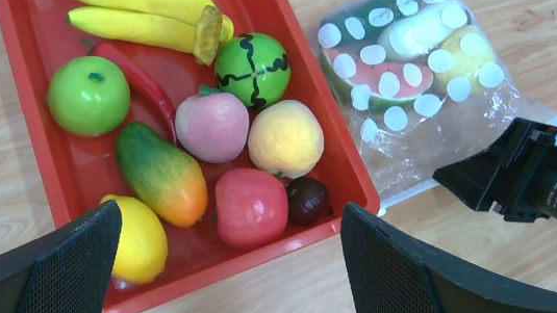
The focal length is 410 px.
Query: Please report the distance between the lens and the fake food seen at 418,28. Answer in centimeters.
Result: 48.8 centimeters from the camera.
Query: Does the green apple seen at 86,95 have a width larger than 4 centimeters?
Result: yes
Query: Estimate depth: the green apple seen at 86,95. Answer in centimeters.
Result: Around 38.3 centimeters.
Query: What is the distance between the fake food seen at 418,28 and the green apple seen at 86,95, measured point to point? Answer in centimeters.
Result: They're about 38.9 centimeters apart.
